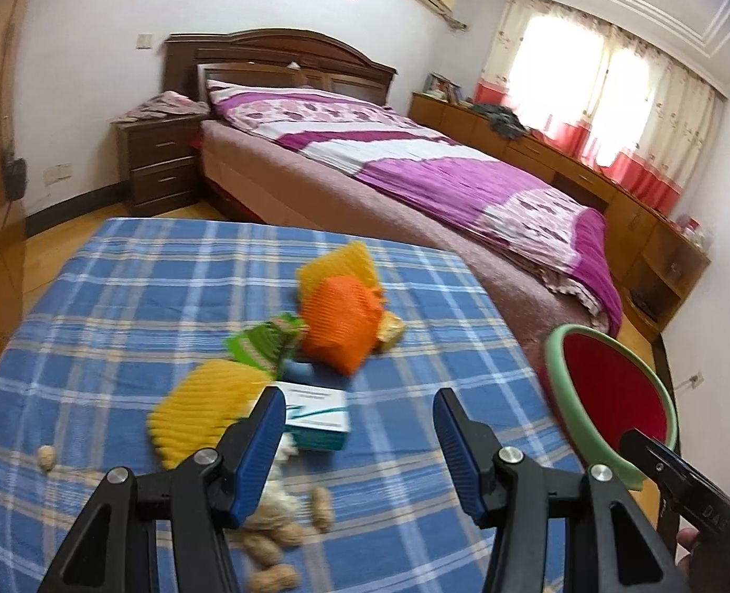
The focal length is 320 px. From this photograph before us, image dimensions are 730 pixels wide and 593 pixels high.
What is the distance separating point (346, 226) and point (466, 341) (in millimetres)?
701

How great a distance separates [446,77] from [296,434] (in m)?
3.97

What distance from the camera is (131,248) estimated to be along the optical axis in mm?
324

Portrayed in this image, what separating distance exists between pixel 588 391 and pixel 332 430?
1.505 ft

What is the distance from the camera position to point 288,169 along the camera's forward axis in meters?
1.07

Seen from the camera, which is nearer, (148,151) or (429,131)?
(148,151)

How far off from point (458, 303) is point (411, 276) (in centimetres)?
7.2

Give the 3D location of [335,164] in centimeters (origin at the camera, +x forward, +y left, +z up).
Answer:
(105.1, 10.2, 45.7)

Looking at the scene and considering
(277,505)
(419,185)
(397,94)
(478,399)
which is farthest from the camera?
(397,94)

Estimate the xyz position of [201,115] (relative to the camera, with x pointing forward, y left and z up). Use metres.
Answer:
(1.314, 0.834, 0.945)

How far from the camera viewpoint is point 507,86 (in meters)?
2.61

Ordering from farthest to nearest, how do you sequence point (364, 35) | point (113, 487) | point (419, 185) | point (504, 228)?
point (364, 35) → point (419, 185) → point (504, 228) → point (113, 487)

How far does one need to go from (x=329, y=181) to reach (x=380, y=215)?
235mm

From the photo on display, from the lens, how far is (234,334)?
275mm

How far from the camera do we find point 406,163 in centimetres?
107.8

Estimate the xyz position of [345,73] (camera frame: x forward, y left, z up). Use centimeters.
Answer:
(216.5, 15.2, 181.6)

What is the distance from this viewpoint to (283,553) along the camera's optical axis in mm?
146

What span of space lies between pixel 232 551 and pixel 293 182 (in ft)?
3.58

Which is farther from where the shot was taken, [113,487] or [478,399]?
[478,399]

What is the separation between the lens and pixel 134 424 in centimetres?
17.9

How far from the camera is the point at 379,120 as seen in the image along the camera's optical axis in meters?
2.00

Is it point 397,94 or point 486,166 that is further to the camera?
point 397,94

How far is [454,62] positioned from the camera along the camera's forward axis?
286.3 centimetres
